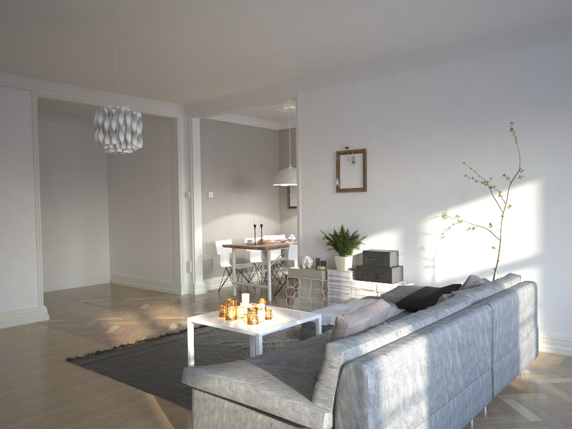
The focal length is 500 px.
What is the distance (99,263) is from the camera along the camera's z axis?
27.8 ft

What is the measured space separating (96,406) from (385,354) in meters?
2.17

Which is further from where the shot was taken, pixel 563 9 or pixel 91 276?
pixel 91 276

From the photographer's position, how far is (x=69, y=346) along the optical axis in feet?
15.4

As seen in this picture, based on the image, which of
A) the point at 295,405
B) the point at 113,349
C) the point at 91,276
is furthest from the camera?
the point at 91,276

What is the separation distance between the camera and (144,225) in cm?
791

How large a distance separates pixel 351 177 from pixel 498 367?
2883 mm

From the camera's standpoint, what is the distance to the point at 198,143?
737cm

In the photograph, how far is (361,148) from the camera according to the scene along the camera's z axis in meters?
5.45

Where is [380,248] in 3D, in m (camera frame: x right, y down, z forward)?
(1.02, 0.29, 5.35)

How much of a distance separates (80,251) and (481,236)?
250 inches

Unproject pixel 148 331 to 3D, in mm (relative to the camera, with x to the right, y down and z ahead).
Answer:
(-1443, 1149, 5210)

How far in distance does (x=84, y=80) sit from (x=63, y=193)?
282 centimetres

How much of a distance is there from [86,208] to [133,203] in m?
0.87

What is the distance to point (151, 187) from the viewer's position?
7768 millimetres

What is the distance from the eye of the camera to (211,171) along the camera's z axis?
7794 mm

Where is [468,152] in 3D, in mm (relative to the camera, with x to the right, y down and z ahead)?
(1735, -665, 4697)

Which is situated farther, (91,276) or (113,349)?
(91,276)

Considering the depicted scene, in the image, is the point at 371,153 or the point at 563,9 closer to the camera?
the point at 563,9

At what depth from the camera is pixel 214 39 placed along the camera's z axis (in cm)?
439

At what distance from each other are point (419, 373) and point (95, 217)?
7.32 metres

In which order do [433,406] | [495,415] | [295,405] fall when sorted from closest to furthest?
1. [295,405]
2. [433,406]
3. [495,415]

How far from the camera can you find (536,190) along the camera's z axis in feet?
14.2
